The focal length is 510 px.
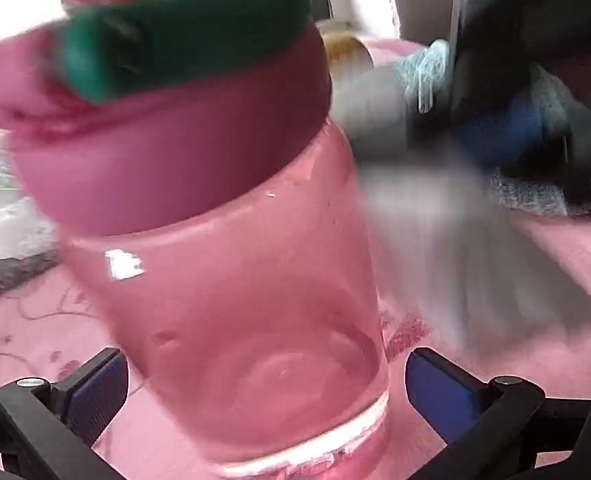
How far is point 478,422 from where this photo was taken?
82mm

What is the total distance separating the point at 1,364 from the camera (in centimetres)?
24.1

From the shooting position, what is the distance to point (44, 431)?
0.07m

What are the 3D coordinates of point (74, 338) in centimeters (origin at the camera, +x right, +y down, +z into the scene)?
(-11.6, 5.3, 24.5)

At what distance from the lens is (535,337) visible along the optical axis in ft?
0.61

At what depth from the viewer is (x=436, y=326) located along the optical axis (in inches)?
7.99

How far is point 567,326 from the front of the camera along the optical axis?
18.4 centimetres

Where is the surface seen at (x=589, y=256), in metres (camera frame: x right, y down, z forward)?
(0.137, 0.008, 0.207)

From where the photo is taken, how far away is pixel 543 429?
3.30 inches

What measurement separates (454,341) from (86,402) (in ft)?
0.47

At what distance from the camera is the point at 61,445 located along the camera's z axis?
7.2 centimetres

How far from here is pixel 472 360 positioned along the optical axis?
0.609ft

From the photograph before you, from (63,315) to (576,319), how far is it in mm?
259

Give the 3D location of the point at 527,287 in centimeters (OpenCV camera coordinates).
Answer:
(10.2, 2.1, 20.5)
